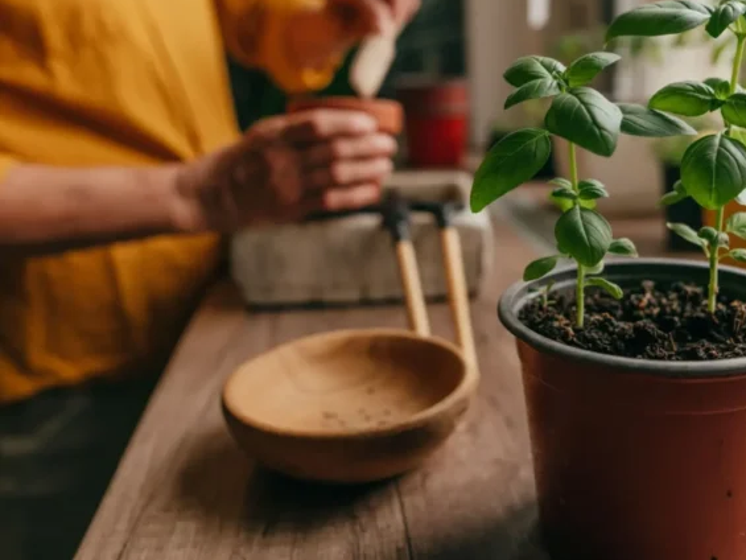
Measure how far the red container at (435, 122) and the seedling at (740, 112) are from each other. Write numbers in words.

ninety-one centimetres

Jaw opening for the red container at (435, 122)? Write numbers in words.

ten centimetres

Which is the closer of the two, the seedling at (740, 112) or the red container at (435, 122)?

the seedling

